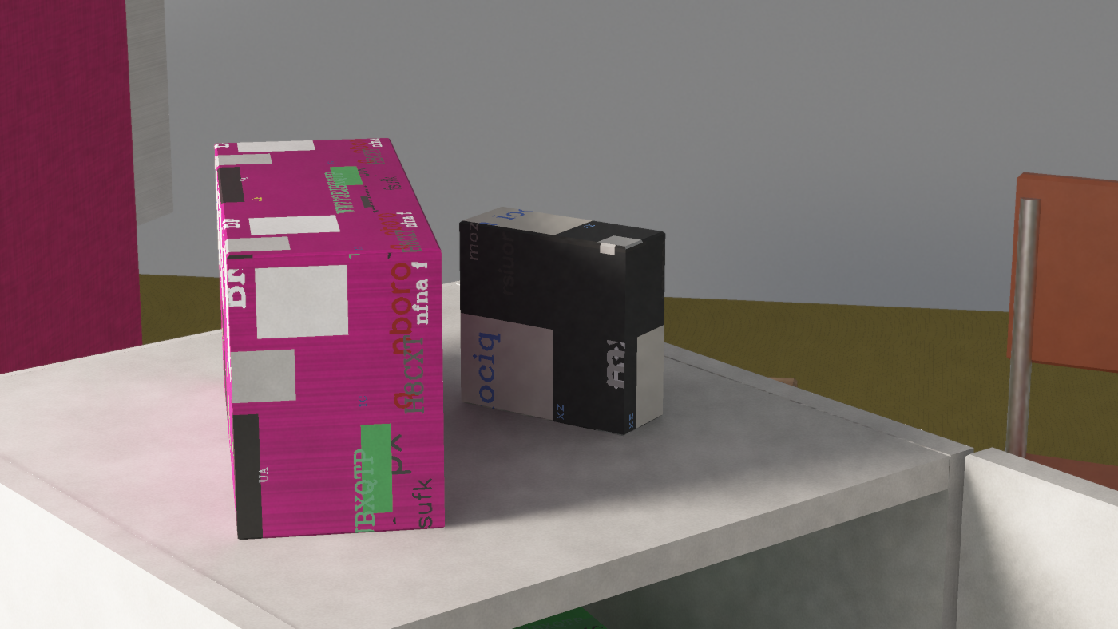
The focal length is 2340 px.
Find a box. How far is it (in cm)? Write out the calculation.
Location: (562, 318)
Endpoints: (559, 422), (562, 216)
Size in pixels = √((562 − 559)² + (422 − 216)²) = 206 px
Physical size ≈ 7.6 cm
Distance = focal length × physical size / size in pixels = 2340 × 7.6 / 206 = 86.3 cm
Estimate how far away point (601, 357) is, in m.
0.845
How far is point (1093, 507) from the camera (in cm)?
78.8
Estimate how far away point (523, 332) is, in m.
0.861
